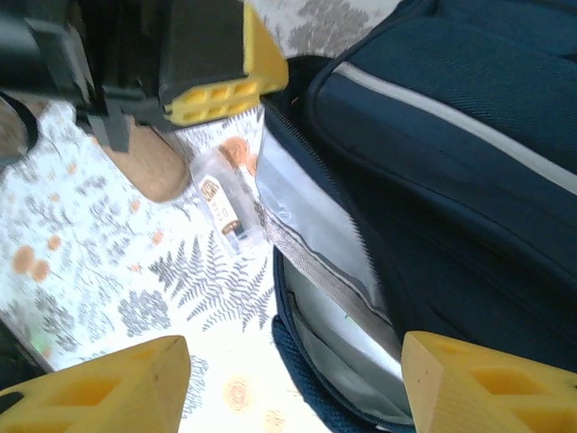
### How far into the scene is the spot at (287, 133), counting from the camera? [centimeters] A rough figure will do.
In camera coordinates, the spot at (287, 133) has a depth of 16 centimeters.

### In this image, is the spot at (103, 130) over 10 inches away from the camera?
nope

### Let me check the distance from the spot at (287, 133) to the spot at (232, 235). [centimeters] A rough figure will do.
From the spot at (287, 133) to the spot at (232, 235) it is 22 centimeters.

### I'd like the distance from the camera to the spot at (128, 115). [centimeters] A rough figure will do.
The spot at (128, 115) sits 15 centimeters from the camera.

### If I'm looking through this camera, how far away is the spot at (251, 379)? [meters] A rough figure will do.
Measured from the camera, the spot at (251, 379) is 0.33 meters away.

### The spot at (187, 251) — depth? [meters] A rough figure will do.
In camera coordinates, the spot at (187, 251) has a depth of 0.39 meters.

